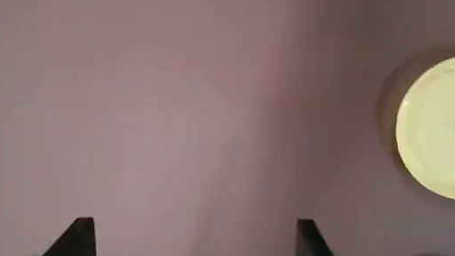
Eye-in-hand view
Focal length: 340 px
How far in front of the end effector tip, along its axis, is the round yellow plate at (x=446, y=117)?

About 11.8 inches along the axis.

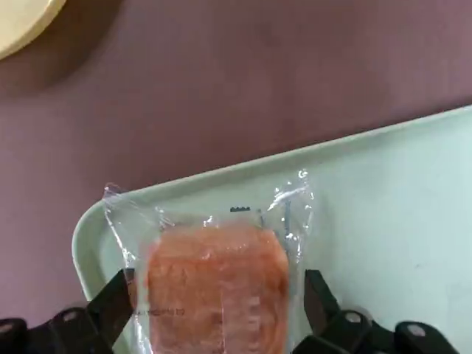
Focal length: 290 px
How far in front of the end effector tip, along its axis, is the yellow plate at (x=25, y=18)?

About 0.6 inches along the axis.

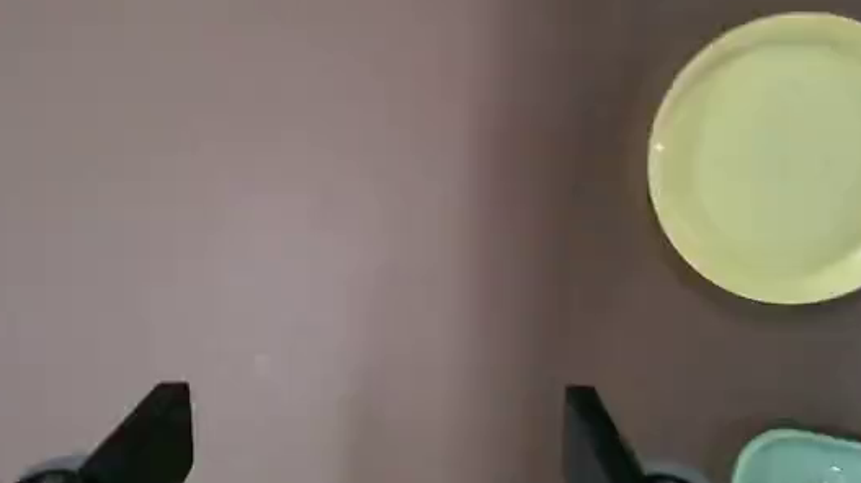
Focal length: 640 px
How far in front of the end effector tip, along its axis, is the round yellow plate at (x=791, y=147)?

About 10.8 inches along the axis.

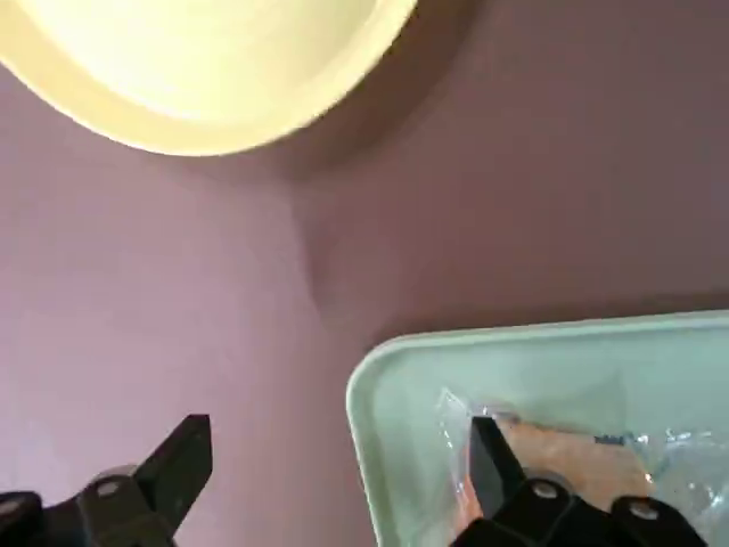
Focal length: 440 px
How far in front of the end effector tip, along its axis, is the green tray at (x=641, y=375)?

About 1.2 inches along the axis.

